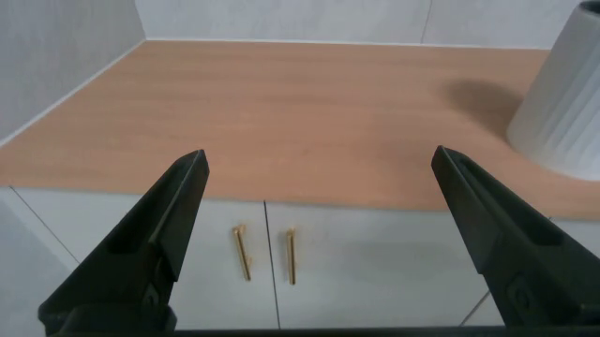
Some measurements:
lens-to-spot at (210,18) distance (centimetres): 80.7
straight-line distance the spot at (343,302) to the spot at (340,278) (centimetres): 10.8
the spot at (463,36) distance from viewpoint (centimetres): 80.9
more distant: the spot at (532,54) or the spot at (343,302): spot at (532,54)
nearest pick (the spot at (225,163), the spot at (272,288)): spot at (225,163)
